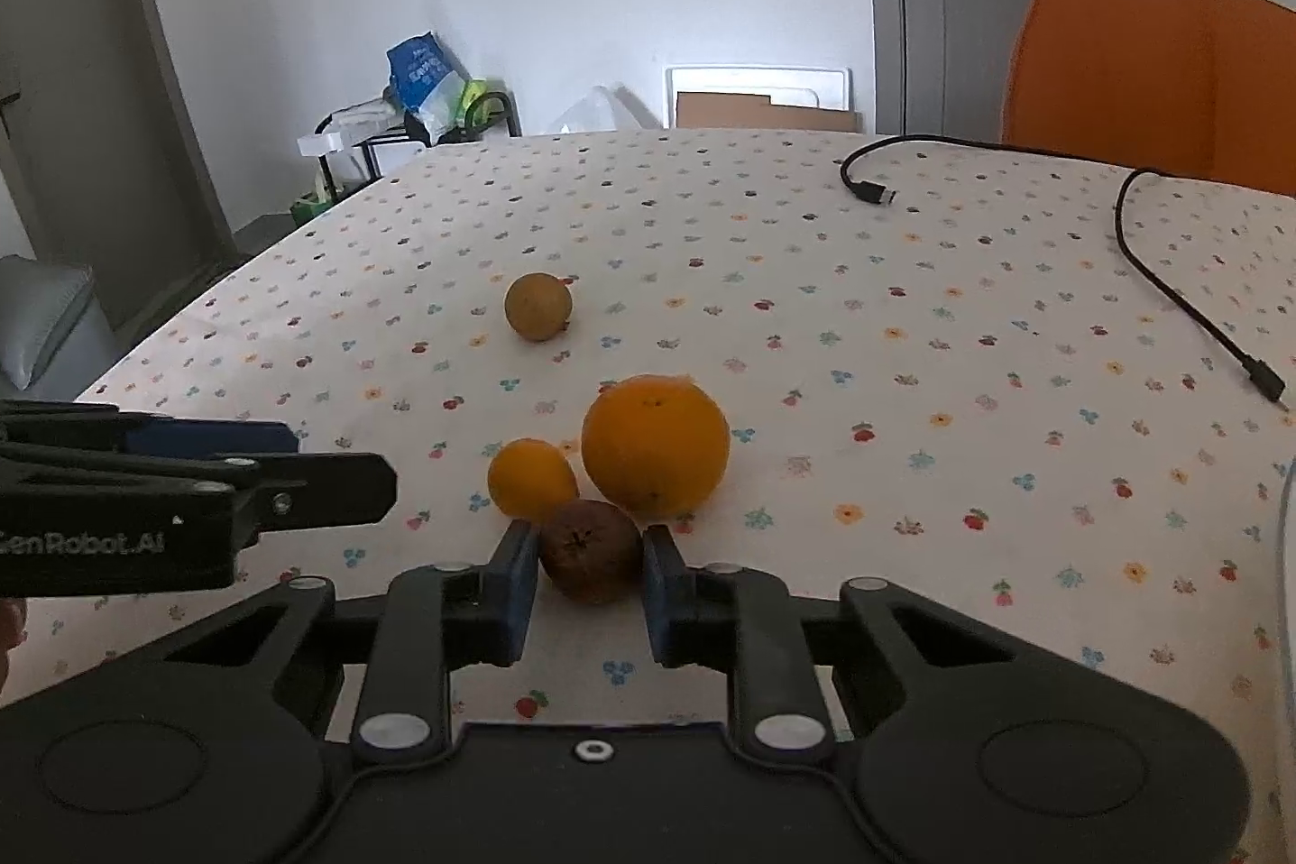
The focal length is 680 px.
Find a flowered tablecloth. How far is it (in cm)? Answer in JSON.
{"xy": [935, 340], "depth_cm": 22.0}
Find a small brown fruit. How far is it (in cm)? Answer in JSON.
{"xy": [592, 549], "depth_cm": 13.6}
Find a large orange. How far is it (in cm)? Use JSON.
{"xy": [655, 444], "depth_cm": 16.6}
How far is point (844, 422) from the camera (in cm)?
19.6
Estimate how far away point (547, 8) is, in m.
1.570
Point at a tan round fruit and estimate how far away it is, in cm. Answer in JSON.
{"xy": [538, 306], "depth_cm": 25.3}
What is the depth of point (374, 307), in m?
0.306
